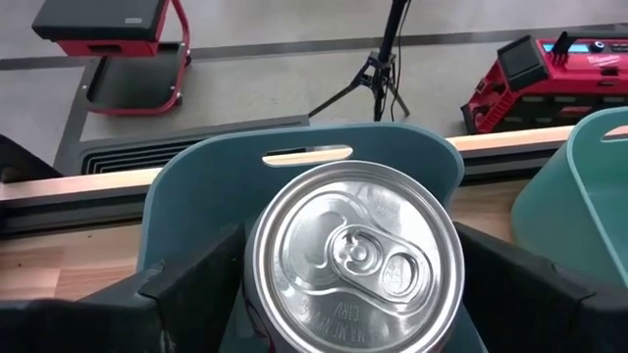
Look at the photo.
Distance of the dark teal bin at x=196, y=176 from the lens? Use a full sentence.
The z-distance from the camera to the dark teal bin at x=196, y=176 is 15.1 cm.
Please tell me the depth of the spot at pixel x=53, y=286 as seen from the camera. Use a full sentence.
The spot at pixel x=53, y=286 lies at roughly 19.2 cm from the camera.
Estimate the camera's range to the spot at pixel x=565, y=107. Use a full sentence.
In camera coordinates, the spot at pixel x=565, y=107 has a depth of 98.9 cm.
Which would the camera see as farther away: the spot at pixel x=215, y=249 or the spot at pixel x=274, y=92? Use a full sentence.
Between the spot at pixel x=215, y=249 and the spot at pixel x=274, y=92, the object deeper in the scene is the spot at pixel x=274, y=92.
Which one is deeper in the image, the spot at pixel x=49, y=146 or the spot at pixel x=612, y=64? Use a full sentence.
Of the pair the spot at pixel x=612, y=64 and the spot at pixel x=49, y=146, the one farther out is the spot at pixel x=49, y=146.
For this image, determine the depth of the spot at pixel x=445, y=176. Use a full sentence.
The distance from the camera to the spot at pixel x=445, y=176 comes out to 15.8 cm.
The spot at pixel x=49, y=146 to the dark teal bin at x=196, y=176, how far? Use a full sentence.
A straight line from the spot at pixel x=49, y=146 to the dark teal bin at x=196, y=176 would be 143.0 cm long.
